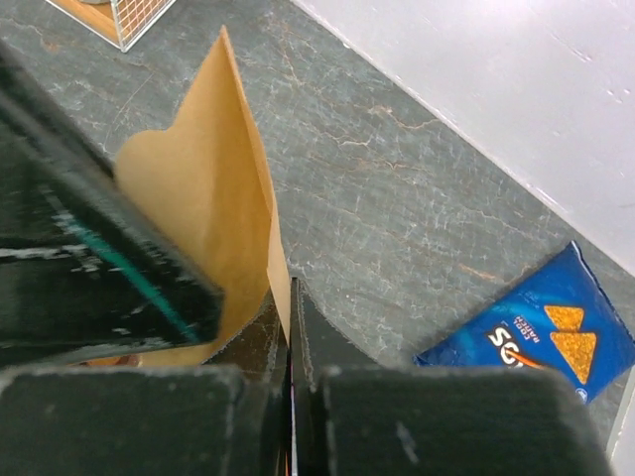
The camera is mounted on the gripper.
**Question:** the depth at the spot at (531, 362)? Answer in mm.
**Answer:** Approximately 511 millimetres.

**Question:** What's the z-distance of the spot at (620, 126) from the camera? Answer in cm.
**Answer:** 49.0 centimetres, roughly.

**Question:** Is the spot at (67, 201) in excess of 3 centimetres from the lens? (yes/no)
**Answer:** Yes.

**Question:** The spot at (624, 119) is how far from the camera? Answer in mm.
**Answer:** 481 millimetres, roughly.

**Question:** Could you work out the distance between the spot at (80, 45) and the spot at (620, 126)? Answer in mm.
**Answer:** They're about 619 millimetres apart.

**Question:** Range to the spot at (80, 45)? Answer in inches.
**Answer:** I'd estimate 18.8 inches.

